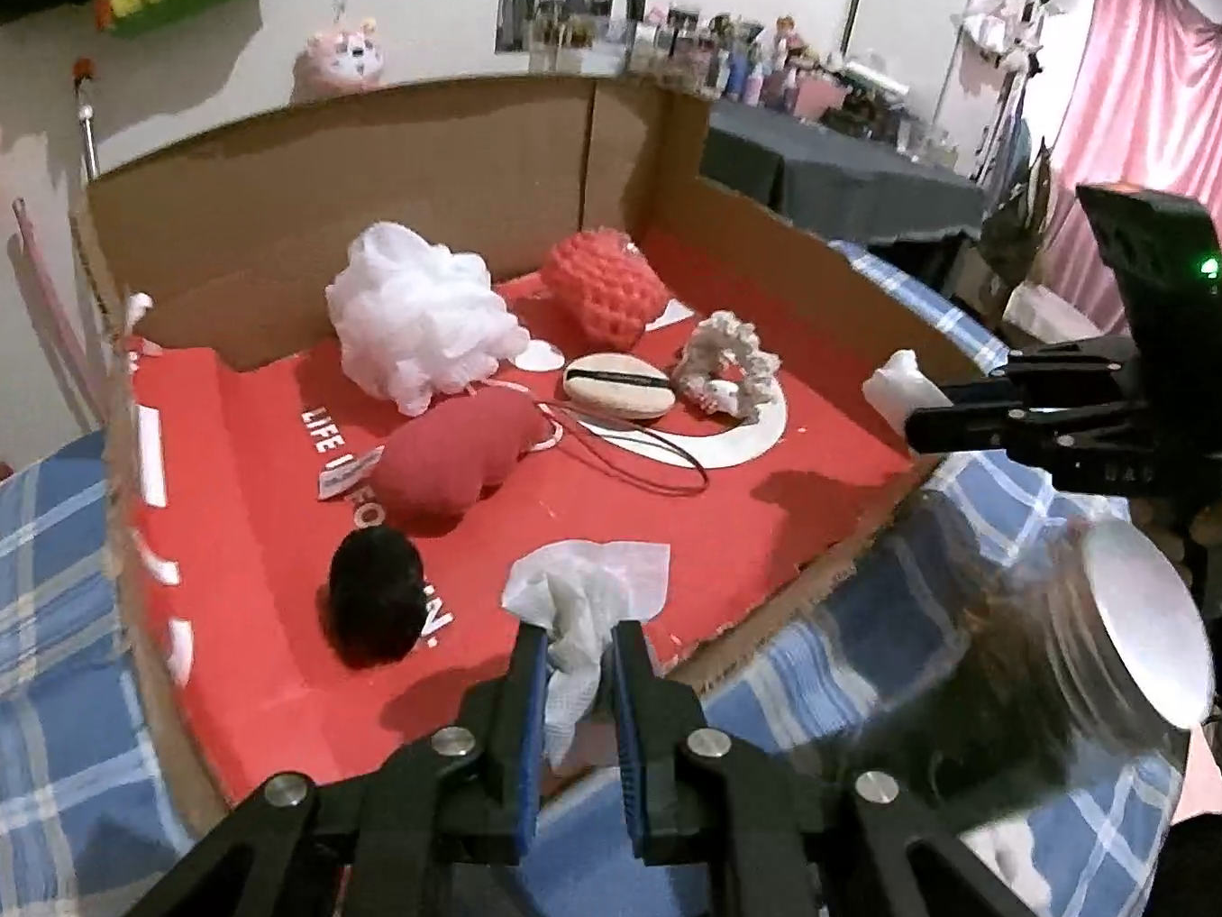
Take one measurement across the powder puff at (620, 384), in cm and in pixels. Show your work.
Physical size ≈ 5.6 cm
Endpoints: (564, 369), (674, 400)
Size in pixels = √((674 − 564)² + (400 − 369)²) = 114 px
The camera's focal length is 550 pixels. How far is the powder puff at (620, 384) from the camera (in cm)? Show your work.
Depth = focal length × physical size / size in pixels = 550 × 5.6 / 114 = 27.0 cm
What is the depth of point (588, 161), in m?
0.304
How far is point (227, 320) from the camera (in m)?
0.235
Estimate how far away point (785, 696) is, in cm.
17.6
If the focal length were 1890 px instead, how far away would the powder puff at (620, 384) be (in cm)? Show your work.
Depth = focal length × physical size / size in pixels = 1890 × 5.6 / 114 = 92.8 cm
